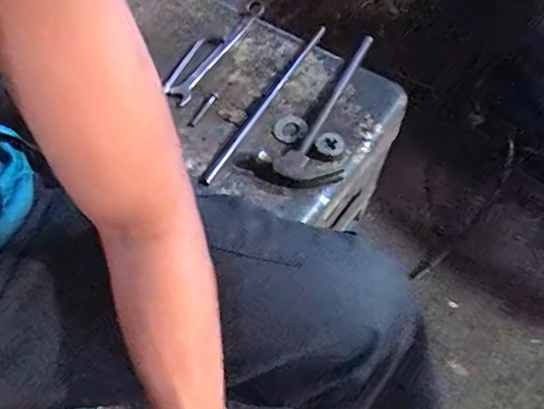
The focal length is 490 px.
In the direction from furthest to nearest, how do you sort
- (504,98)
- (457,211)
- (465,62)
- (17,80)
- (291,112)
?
1. (465,62)
2. (504,98)
3. (457,211)
4. (291,112)
5. (17,80)

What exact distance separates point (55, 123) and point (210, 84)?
452 millimetres

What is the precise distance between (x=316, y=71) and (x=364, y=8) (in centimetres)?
106.4

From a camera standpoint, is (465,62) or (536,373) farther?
(465,62)

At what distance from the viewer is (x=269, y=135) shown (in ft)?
2.122

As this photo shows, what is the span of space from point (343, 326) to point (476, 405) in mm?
583

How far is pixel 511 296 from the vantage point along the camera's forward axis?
0.935 metres

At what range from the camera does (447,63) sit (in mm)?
1448

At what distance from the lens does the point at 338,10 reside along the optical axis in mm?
1396

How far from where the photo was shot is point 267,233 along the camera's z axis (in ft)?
1.371

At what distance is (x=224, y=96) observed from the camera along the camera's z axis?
0.685 m

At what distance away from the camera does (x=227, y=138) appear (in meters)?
0.650

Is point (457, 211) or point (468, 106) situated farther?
point (468, 106)

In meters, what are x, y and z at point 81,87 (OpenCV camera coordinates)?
(-0.100, -0.062, 0.256)

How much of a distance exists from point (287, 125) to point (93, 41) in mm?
424

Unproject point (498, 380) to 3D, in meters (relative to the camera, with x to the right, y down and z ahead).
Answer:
(0.389, 0.302, 0.859)

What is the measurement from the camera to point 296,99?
67.7 cm

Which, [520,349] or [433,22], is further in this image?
[433,22]

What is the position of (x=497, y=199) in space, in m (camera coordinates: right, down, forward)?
(0.462, -0.011, 1.025)

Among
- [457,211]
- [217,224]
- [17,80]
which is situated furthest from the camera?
[457,211]

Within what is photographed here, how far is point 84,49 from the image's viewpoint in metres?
0.247

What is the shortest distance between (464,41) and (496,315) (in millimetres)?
791

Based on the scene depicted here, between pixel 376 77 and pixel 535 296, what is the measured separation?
53.8 cm
